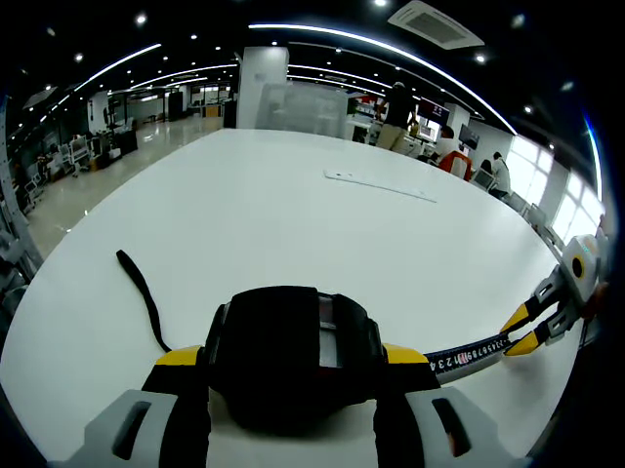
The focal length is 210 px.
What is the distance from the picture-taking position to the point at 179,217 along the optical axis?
0.245 m

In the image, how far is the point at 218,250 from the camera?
209 mm

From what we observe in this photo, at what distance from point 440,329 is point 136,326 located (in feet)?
0.921

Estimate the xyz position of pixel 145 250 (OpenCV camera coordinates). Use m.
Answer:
(-0.186, 0.002, 0.192)

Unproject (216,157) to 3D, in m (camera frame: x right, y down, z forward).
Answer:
(-0.216, -0.226, 0.449)

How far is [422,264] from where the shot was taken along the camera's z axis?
0.753 feet

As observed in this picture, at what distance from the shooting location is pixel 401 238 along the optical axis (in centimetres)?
26.7

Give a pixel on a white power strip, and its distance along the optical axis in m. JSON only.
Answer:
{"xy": [378, 186], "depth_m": 0.405}

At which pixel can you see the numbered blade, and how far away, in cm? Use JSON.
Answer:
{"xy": [464, 355], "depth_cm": 13.3}

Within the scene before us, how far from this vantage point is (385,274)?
0.210 m

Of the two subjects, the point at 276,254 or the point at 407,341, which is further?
the point at 276,254

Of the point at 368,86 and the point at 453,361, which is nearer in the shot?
the point at 453,361

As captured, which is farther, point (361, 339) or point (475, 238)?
point (475, 238)

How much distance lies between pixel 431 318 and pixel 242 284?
18.6 cm

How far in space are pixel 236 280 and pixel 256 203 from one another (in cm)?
14.3

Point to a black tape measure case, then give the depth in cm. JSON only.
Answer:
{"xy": [293, 346], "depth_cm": 6.2}

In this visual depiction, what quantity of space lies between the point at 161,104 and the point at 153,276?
6.436 metres

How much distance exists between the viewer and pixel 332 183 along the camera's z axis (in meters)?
0.376

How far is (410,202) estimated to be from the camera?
37.2 cm

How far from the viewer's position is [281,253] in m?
0.217
